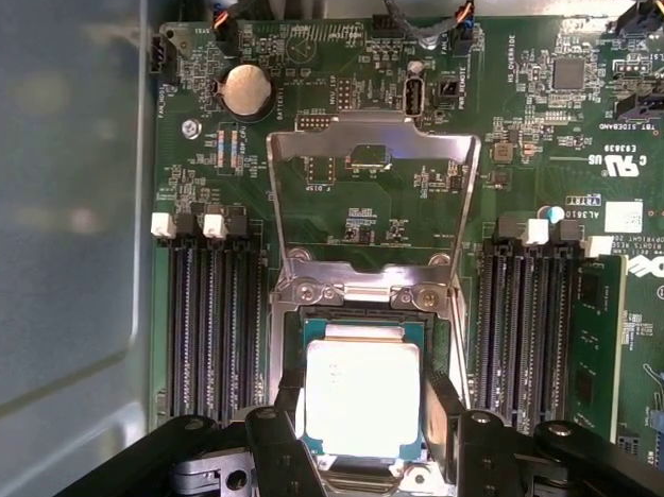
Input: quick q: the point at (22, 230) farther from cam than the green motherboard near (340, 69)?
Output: no
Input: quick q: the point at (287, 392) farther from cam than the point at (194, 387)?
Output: no
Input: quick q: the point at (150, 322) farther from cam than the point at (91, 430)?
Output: yes
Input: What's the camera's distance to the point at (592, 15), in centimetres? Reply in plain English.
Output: Looks like 15.6cm.
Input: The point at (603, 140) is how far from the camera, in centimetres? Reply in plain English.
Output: 15.6cm.
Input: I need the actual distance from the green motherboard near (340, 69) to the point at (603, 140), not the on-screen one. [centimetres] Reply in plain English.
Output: Just about 10.3cm.
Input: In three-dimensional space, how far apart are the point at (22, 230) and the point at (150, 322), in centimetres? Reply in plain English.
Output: roughly 6.9cm
